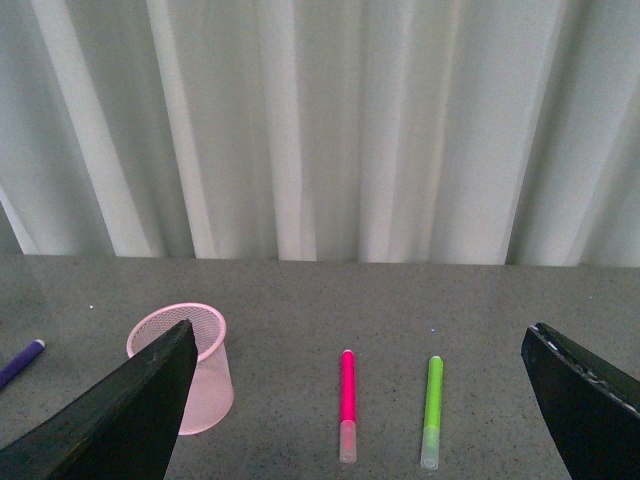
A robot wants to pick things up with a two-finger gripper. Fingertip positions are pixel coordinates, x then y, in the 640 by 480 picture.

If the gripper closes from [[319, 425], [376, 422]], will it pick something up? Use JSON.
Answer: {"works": true}

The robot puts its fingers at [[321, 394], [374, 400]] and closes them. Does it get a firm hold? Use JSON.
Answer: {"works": true}

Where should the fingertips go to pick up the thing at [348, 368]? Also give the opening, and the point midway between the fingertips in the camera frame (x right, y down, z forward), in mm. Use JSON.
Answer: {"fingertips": [[331, 401], [365, 403]], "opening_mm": 36, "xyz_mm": [30, 166, 419]}

